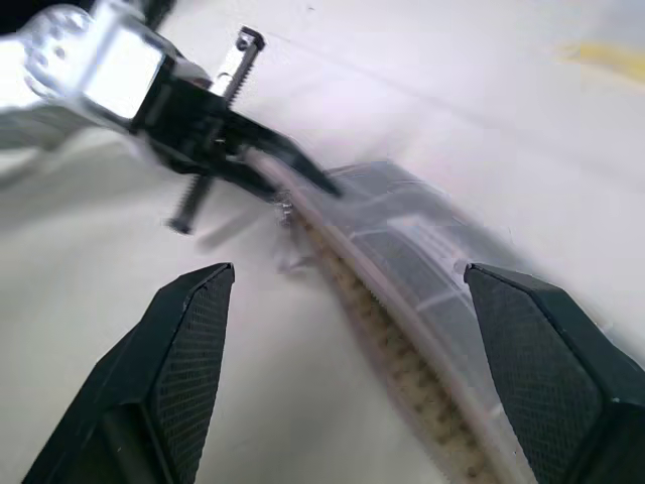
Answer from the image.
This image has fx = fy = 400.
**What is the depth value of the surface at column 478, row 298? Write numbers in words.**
ten centimetres

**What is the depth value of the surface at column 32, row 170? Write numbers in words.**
thirty-two centimetres

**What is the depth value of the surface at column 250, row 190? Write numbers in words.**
twenty-two centimetres

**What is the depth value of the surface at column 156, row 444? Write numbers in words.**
six centimetres

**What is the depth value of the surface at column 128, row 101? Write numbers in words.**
seventeen centimetres

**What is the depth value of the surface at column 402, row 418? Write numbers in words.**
eighteen centimetres

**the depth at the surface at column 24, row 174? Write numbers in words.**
thirty-two centimetres

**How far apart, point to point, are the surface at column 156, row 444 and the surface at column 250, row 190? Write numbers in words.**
eighteen centimetres

